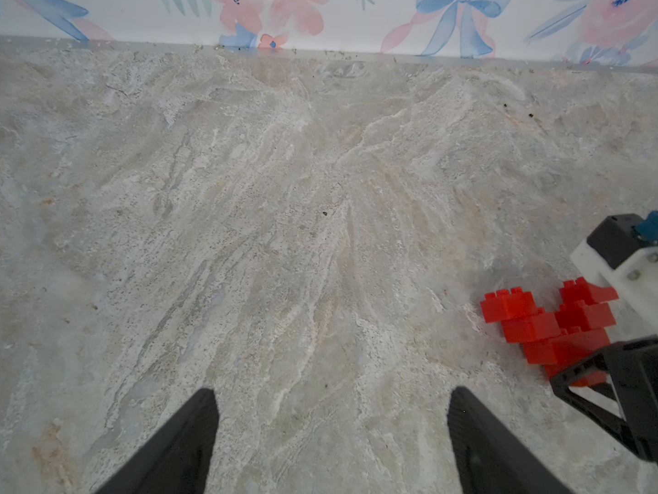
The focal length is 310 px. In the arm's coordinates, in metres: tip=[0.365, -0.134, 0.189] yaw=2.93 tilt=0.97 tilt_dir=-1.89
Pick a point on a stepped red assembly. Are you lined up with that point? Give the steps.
Stepped red assembly: at (561, 337)
Going straight down, the gripper lands at: (302, 401)
Offset right in the picture ≈ 0.222 m
Offset up in the picture ≈ 0.045 m
Picture right, in the arm's axes = (cos(yaw), sin(yaw)) = (cos(2.93), sin(2.93)) = (-0.978, 0.210)
Picture up, in the arm's axes = (-sin(yaw), cos(yaw)) = (-0.210, -0.978)
Move = offset right * picture right + offset up * picture up = 0.222 * (-0.978, 0.210) + 0.045 * (-0.210, -0.978) = (-0.227, 0.003) m
Goal = tip + move = (0.365, -0.134) + (-0.227, 0.003) = (0.138, -0.131) m
Length of the move = sqrt((-0.227)^2 + 0.003^2) = 0.227 m
Lined up (within 0.02 m)? 0.227 >= 0.02, so no
